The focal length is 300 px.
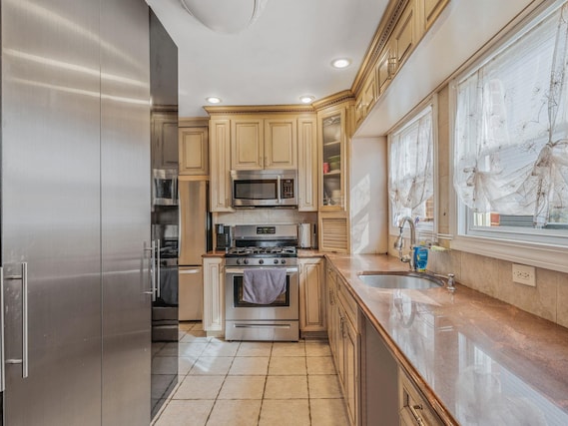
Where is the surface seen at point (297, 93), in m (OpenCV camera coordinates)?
(0.15, -1.22, 3.06)

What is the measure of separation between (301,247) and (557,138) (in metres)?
2.81

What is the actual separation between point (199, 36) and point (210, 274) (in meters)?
2.26

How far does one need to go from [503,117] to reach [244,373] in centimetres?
252

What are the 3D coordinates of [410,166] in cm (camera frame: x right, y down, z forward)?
(104, -39, 244)

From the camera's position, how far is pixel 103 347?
4.23 feet

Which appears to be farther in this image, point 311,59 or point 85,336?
point 311,59

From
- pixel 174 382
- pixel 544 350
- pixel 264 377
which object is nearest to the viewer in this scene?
pixel 544 350

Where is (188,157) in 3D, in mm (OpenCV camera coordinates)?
(-1186, -696, 3766)

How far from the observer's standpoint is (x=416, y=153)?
2.30m

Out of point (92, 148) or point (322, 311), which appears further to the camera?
point (322, 311)

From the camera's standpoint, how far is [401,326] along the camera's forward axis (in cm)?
106

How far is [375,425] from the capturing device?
1.43m

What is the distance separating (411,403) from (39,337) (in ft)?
3.82

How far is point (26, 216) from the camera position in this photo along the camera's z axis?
920 mm

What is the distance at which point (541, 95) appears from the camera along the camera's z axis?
1126mm

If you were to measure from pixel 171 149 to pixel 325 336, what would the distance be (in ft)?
8.05

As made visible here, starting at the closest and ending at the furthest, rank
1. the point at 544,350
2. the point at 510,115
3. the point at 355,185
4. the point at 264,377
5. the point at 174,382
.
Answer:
the point at 544,350 → the point at 510,115 → the point at 174,382 → the point at 264,377 → the point at 355,185

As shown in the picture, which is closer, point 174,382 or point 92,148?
point 92,148

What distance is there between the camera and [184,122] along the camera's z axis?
378 centimetres

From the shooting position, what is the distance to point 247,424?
1.90 meters

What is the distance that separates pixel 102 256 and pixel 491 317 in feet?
5.20

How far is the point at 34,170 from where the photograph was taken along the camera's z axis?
951 mm
